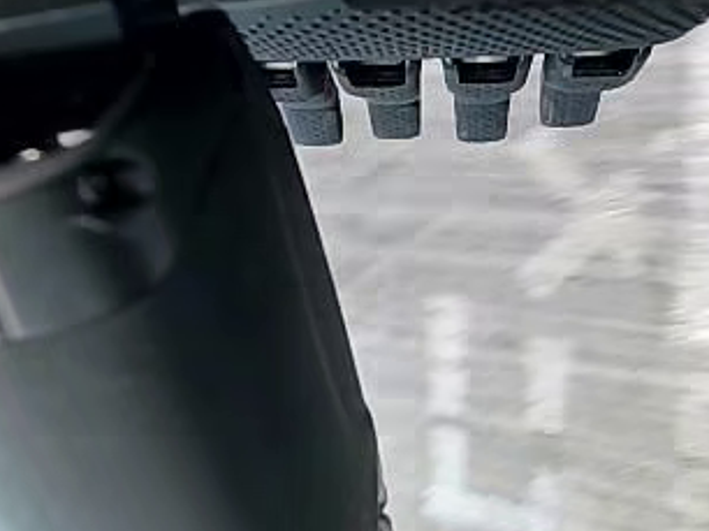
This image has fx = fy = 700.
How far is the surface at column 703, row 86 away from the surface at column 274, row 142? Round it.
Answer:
61 centimeters
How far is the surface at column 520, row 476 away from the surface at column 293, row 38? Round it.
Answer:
80 centimeters
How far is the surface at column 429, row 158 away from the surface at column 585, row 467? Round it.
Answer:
38 centimeters
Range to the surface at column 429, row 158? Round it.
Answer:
74 centimeters
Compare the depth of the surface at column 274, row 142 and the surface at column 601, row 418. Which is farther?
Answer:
The surface at column 601, row 418
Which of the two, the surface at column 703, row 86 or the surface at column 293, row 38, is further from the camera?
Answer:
The surface at column 703, row 86
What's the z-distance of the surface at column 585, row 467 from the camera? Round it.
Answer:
75 centimeters
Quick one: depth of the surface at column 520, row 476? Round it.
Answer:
80 centimeters
